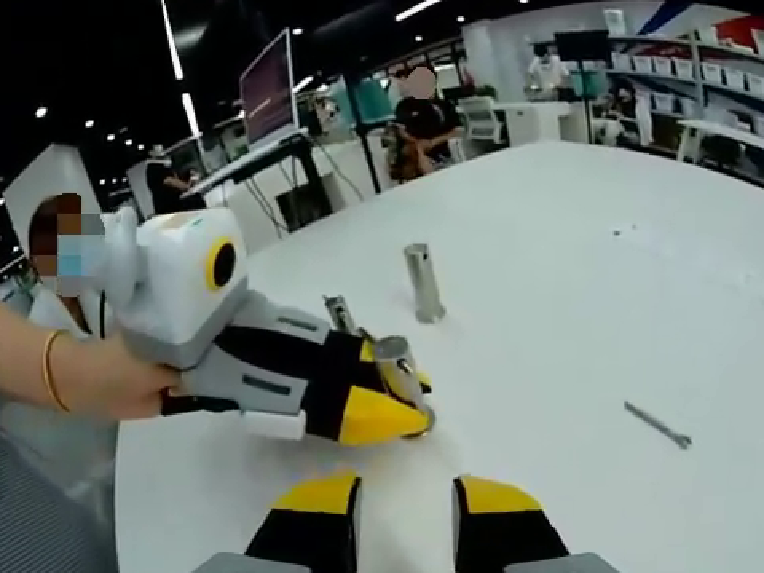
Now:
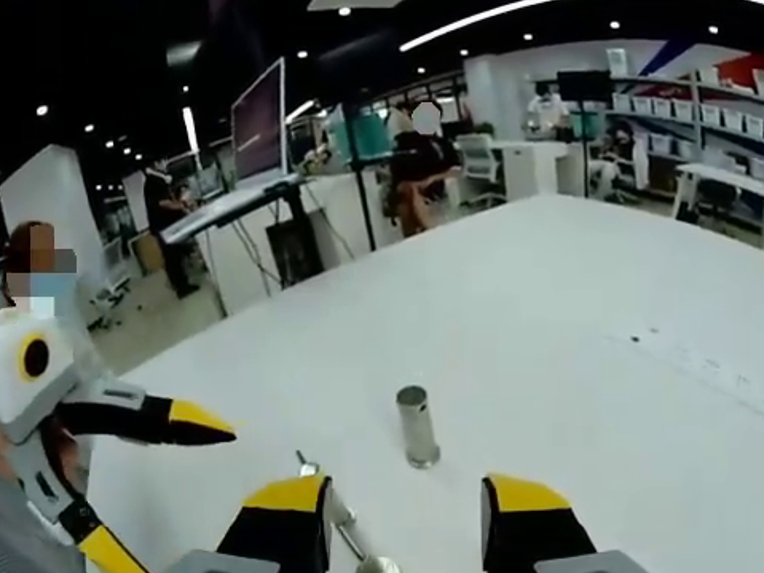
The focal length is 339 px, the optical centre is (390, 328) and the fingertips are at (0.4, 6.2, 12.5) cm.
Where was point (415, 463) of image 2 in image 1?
[423, 320]
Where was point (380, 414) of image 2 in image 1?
[394, 295]
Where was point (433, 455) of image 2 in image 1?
[438, 312]
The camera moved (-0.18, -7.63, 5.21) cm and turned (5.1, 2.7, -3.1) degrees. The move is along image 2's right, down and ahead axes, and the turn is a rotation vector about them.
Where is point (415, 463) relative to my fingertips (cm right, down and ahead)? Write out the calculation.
In image 1: (423, 320)
Lens distortion: too large to triangulate
Depth by eye ≈ 23.0 cm
Right of the camera ≈ 1.8 cm
Down from the camera ≈ 9.7 cm
From the fingertips = (right, down, depth) - fingertips = (1.8, 9.7, 23.0) - (0.4, 6.2, 12.5) = (1.4, 3.5, 10.5) cm
Between the fingers? no
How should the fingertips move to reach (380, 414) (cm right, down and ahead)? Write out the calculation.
In image 1: (394, 295)
Lens distortion: small
Corrected for the turn = (394, 295) rotated by (-5.1, -2.7, 3.1) degrees = (379, 325)
Disparity in y = 325 - 414 = -89 px
Pixels from centre = 325 - 328 = -3 px
Depth = (focal length · move down - pixels from centre · move ahead) / disparity = (339 · (-7.63) - (-3) · 5.21) / (-89) = (-2586.57 - (-15.63)) / (-89) = -2570.94 / (-89) = 28.9 cm
Right of the camera = (x - centre x) · depth / focal length = (380 - 390) · 28.9 / 339 = -0.9 cm
Down from the camera = (y - centre y) · depth / focal length = (414 - 328) · 28.9 / 339 = 7.3 cm
From the fingertips = (right, down, depth) - fingertips = (-0.9, 7.3, 28.9) - (0.4, 6.2, 12.5) = (-1.3, 1.1, 16.4) cm
Between the fingers? no
